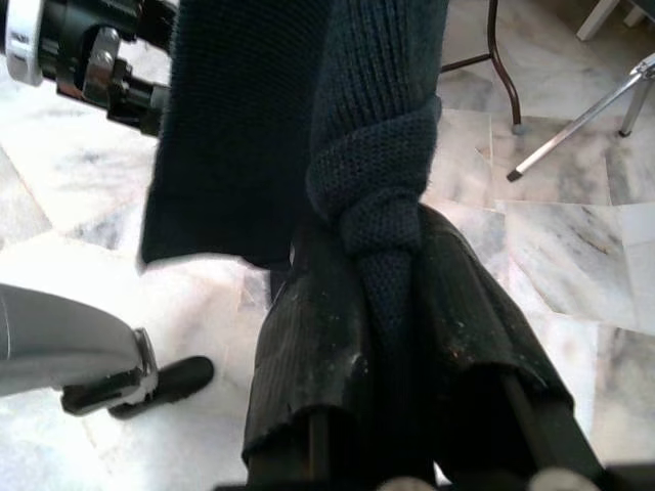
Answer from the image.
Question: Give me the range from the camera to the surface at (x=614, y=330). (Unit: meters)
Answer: about 0.887 m

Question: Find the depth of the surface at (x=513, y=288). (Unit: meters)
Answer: about 0.909 m

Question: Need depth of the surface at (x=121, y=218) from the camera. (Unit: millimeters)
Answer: about 925 mm

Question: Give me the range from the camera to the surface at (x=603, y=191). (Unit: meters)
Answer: about 1.054 m

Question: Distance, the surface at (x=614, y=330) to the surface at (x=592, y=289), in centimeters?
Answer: about 9.5 cm

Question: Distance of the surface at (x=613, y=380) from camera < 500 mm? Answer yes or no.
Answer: no

